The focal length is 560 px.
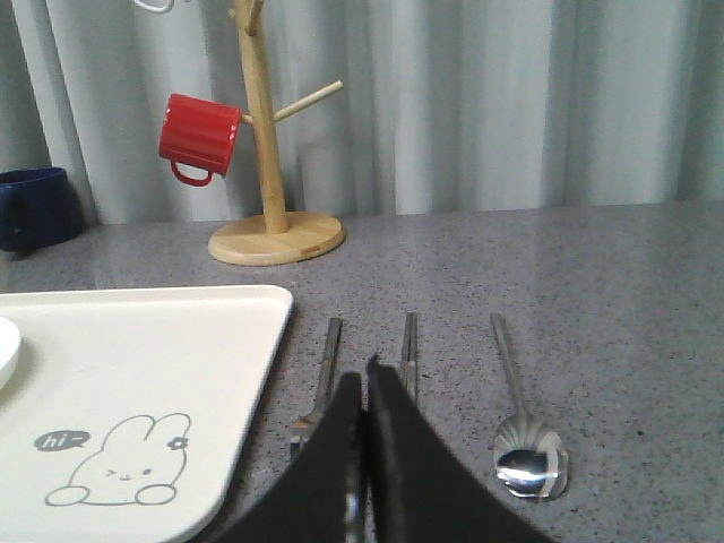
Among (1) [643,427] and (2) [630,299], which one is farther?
(2) [630,299]

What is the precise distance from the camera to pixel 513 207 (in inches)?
27.01

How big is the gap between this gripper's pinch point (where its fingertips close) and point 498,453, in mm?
207

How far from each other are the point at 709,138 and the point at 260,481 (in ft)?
2.06

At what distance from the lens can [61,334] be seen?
44.6 centimetres

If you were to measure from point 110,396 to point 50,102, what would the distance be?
473 mm

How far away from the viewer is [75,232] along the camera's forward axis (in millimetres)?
686

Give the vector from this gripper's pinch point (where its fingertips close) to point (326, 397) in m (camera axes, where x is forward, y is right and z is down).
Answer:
(0.235, -0.023, 0.056)

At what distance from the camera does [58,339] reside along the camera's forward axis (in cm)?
43.9

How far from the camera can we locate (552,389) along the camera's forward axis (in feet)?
1.14

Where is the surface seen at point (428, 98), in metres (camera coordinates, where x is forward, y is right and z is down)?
(0.636, 0.080, -0.182)

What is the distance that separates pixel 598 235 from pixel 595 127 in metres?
0.15

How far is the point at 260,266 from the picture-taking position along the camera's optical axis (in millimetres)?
559

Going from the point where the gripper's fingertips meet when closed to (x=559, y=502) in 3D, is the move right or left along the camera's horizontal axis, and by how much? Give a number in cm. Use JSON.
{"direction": "right", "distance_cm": 9.2}

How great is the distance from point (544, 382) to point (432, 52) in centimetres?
40.6

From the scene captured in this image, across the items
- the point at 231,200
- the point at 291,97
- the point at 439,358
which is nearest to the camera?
the point at 439,358

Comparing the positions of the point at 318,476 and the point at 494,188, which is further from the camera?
the point at 494,188

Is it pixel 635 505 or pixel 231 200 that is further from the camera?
pixel 231 200

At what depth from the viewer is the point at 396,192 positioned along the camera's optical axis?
690 millimetres

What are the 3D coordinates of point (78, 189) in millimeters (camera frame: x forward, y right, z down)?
(719, -358, -88)

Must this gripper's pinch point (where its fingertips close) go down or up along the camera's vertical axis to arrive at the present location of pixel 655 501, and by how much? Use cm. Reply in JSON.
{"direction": "down", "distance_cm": 8.2}

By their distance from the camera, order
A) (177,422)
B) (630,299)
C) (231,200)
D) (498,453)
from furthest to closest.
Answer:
1. (231,200)
2. (630,299)
3. (177,422)
4. (498,453)

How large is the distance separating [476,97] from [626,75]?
161mm

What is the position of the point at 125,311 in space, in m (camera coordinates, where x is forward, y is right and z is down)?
(0.477, -0.199, 0.045)

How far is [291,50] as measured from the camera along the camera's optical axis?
0.64 metres

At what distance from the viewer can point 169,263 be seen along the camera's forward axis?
0.58m

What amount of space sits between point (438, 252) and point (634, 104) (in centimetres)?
28.9
